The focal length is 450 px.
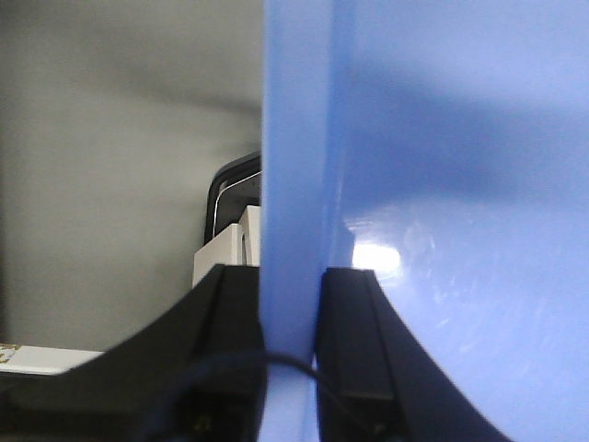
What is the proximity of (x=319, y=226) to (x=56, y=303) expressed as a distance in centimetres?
127.2

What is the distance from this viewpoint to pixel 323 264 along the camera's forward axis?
0.101m

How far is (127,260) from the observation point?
101.8 cm

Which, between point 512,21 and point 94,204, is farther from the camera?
point 94,204

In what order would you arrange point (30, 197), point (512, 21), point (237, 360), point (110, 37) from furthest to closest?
point (30, 197) > point (110, 37) > point (512, 21) > point (237, 360)

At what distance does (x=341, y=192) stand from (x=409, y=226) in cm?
2.4

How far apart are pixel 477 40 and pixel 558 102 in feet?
0.105

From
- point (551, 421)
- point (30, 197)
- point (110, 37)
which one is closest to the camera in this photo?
point (551, 421)

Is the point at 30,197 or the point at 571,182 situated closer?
the point at 571,182

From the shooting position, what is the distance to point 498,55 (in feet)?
0.432

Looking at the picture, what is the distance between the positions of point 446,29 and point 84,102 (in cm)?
94.9

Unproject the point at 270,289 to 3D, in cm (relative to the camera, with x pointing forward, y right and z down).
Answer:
(9.2, -0.3, 1.8)

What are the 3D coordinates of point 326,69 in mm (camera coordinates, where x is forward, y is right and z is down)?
(85, 8, -25)

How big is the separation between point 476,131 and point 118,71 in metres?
0.923

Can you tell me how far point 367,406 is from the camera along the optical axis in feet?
0.231

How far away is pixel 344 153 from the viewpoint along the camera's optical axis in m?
0.142

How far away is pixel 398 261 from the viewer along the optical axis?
5.84 inches

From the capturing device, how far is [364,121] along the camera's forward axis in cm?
13.6

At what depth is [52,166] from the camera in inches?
41.19

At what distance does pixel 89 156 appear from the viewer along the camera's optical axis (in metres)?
0.968

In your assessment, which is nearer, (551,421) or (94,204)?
(551,421)

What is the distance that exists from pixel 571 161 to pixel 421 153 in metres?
0.047

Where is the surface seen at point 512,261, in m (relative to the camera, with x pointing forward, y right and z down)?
(0.150, 0.075, 0.020)
